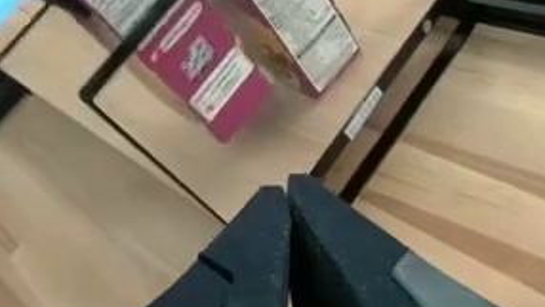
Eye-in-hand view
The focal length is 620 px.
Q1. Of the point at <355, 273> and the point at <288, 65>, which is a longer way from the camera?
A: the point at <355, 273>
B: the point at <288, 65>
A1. B

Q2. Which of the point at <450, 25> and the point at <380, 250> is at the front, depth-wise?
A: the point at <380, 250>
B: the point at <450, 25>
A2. A

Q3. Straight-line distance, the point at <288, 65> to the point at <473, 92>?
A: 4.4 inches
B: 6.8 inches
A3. A

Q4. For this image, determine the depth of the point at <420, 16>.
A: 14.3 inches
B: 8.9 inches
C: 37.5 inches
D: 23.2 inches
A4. A

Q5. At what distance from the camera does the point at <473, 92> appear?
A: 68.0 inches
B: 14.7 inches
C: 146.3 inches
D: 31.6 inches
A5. B

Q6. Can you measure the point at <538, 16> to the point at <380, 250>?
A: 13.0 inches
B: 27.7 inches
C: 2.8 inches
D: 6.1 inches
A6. A

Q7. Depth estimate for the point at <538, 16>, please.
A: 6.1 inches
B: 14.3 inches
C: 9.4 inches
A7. B

